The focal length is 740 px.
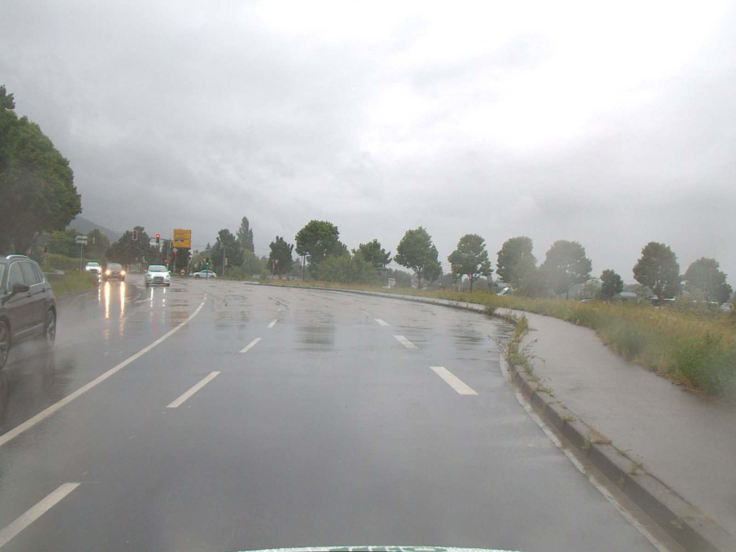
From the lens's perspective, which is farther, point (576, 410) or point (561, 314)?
point (561, 314)

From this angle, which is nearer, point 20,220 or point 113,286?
point 20,220

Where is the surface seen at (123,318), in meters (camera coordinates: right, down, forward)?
(-6.77, 1.12, 20.47)

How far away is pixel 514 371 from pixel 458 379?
113 cm

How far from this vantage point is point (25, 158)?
42482 millimetres

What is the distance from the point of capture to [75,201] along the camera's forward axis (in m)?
62.2

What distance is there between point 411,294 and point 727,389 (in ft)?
152

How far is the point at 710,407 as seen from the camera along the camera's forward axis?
8.53m

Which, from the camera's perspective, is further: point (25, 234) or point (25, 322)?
point (25, 234)

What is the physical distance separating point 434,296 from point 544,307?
17814 mm

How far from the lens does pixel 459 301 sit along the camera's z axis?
40.9m

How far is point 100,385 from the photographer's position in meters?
9.63

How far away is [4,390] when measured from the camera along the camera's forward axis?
11.0 metres

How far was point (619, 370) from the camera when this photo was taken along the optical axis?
36.7 feet

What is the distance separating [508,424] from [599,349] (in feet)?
24.3

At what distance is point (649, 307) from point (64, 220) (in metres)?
58.1

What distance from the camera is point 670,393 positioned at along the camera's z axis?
8858 mm

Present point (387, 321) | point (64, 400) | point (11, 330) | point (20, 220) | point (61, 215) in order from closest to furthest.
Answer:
point (64, 400), point (11, 330), point (387, 321), point (20, 220), point (61, 215)

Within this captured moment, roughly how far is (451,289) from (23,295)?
42920mm

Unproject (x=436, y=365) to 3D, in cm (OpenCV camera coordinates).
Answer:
(117, 146, 1277)

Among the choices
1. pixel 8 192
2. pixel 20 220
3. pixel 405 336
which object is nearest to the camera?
pixel 405 336

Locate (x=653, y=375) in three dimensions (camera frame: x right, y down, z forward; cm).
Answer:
(405, 135, 1066)

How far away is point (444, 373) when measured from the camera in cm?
1178
